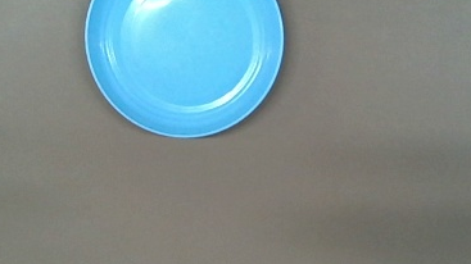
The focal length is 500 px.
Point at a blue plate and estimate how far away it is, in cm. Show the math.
Location: (184, 35)
Edges: (85, 37), (284, 37)
Size in pixels = 284 - 85 = 199 px
Real size ≈ 20.2 cm
Distance from the camera = focal length × real size / size in pixels = 500 × 20.2 / 199 = 50.8 cm
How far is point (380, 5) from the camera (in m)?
0.507
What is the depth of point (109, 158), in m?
0.548
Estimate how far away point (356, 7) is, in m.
0.508
